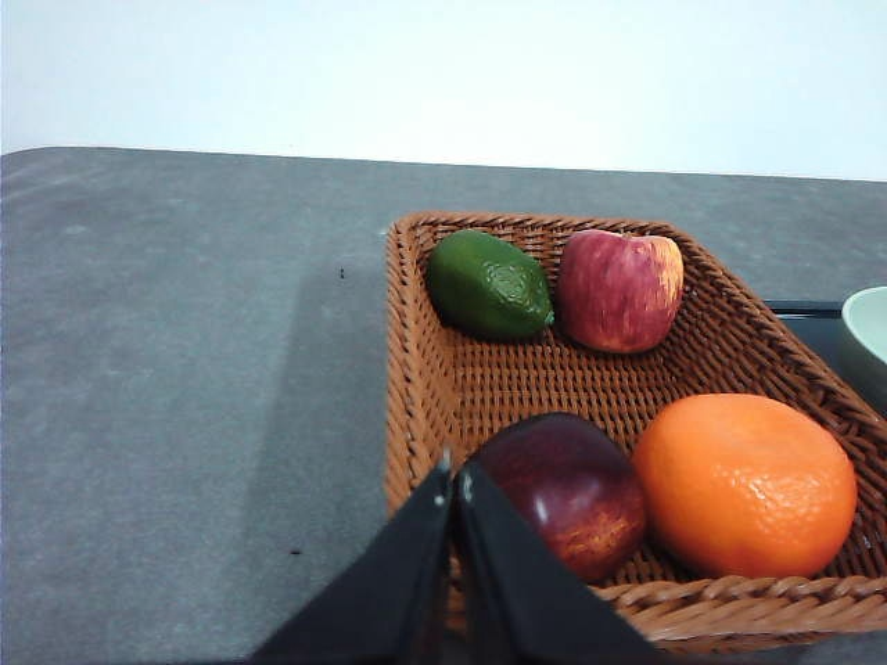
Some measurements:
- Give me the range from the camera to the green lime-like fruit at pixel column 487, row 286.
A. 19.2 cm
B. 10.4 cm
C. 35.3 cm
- C.
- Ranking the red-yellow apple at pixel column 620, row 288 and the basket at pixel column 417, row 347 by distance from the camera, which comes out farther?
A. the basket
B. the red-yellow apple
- B.
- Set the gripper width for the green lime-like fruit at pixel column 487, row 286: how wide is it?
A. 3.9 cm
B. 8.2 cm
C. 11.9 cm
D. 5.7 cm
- D.
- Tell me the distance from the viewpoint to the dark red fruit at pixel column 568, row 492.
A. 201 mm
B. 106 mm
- A.
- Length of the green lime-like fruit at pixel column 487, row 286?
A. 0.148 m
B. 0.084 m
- B.
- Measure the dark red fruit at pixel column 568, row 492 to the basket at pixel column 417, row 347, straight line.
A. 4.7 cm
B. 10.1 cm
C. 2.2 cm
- B.
